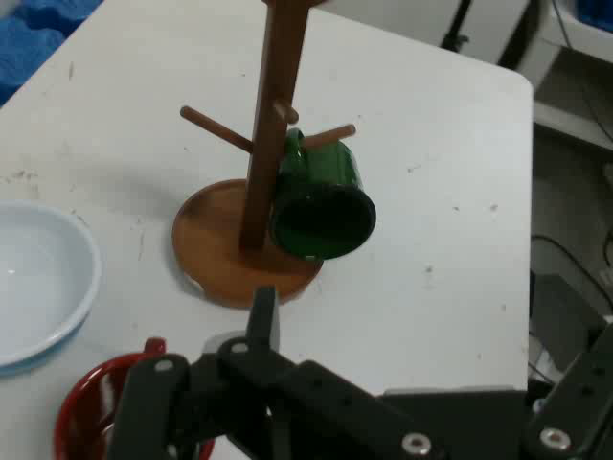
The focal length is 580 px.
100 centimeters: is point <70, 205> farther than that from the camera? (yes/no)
No.
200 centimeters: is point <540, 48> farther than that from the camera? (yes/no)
No.
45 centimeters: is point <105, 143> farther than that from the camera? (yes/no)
Yes.
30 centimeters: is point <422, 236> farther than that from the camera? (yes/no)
Yes.
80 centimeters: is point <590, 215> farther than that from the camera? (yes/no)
Yes.
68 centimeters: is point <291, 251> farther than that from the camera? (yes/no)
No.
